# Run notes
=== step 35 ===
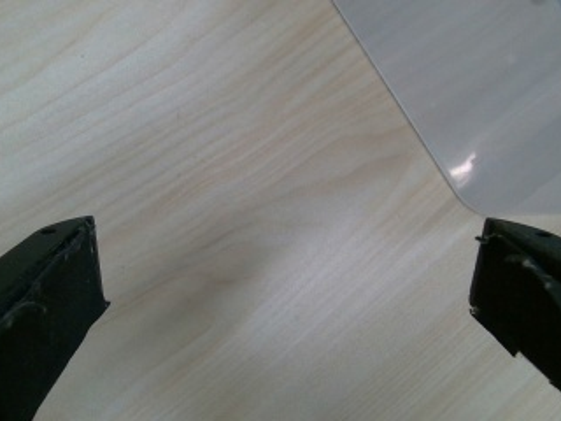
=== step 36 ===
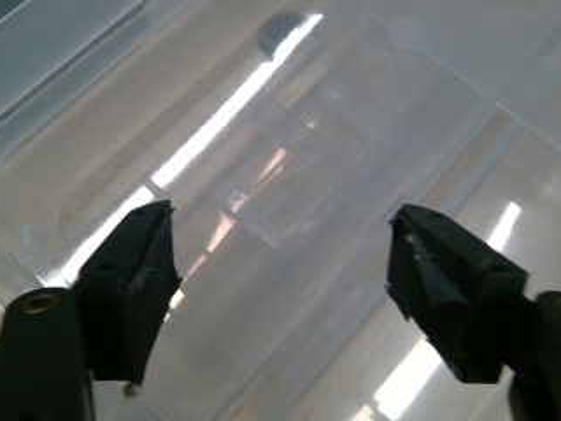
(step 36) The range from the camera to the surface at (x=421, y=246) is 3.6 in.
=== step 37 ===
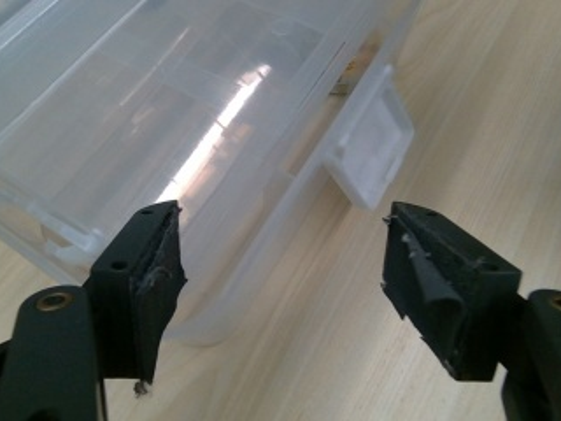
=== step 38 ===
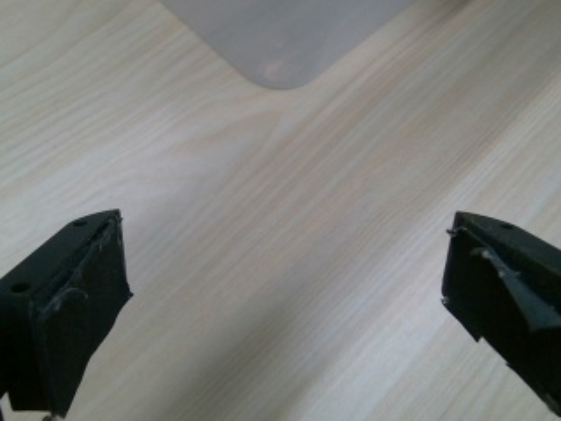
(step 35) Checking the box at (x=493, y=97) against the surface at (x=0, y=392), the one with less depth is the surface at (x=0, y=392).
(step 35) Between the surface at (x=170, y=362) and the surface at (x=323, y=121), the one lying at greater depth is the surface at (x=323, y=121).
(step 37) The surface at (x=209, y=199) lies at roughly 11.4 in from the camera.
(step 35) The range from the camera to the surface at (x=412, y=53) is 8.1 in.
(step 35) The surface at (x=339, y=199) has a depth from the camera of 7.4 in.
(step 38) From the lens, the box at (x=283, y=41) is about 8.8 in away.
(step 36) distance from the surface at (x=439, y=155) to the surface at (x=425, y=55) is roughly 3.6 in
